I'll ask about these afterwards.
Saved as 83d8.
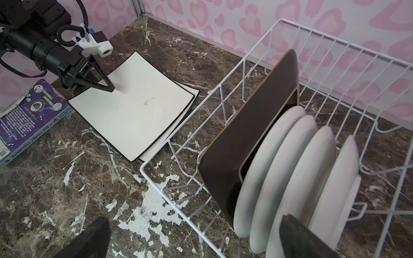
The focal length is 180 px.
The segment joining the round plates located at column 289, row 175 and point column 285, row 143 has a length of 3 centimetres.
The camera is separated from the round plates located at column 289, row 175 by 19 centimetres.
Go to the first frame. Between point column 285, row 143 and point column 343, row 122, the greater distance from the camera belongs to point column 343, row 122.
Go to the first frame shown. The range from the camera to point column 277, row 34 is 47 centimetres.
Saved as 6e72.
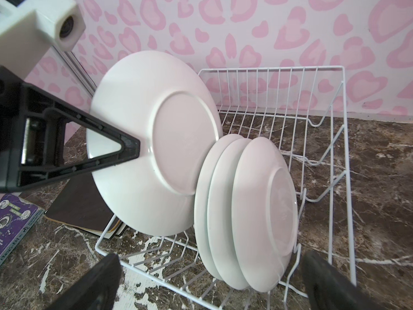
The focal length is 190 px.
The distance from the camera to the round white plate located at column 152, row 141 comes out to 18 centimetres.
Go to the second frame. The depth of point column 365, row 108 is 45 centimetres.
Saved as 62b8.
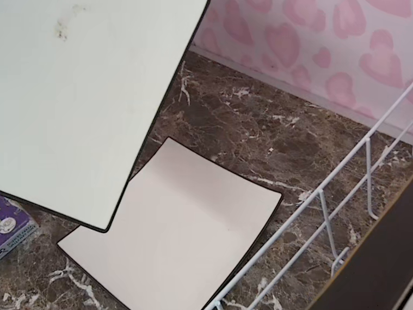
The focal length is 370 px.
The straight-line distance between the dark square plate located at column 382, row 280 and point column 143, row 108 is 23 centimetres.
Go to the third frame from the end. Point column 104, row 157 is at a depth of 39 centimetres.
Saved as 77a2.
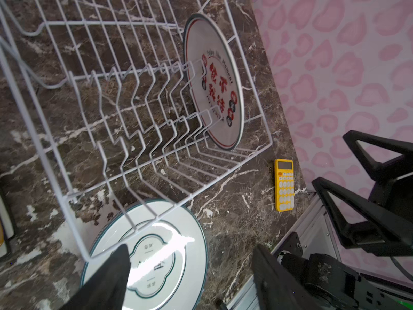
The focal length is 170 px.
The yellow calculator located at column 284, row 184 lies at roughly 53 centimetres from the camera.
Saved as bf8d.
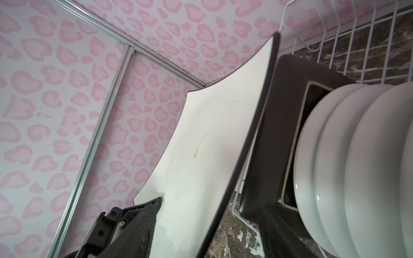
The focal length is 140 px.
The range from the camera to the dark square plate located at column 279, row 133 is 16 centimetres.
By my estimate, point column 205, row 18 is 44 centimetres from the camera.
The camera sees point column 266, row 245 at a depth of 8 centimetres.
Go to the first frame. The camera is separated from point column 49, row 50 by 32 centimetres.
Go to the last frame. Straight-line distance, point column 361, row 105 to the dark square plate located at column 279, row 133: 8 centimetres.
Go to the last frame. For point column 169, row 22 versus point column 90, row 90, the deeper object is point column 90, row 90.
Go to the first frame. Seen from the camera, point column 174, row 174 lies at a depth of 37 centimetres.
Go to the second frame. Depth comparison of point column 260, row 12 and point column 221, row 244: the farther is point column 260, row 12.
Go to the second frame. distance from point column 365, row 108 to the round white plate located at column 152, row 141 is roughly 53 centimetres
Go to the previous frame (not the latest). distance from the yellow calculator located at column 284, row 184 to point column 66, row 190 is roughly 52 centimetres
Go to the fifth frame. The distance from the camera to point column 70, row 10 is 53 centimetres.
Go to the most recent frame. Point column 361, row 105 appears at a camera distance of 14 centimetres.
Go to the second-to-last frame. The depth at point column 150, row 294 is 27 centimetres.
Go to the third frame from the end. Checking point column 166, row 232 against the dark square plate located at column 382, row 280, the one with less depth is the dark square plate located at column 382, row 280.
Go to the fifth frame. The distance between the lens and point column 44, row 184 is 52 centimetres.
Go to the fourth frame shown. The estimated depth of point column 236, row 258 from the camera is 41 centimetres.
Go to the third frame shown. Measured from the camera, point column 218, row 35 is 74 centimetres away.
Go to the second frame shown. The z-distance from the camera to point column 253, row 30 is 42 centimetres.
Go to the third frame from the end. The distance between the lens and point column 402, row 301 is 19 centimetres.
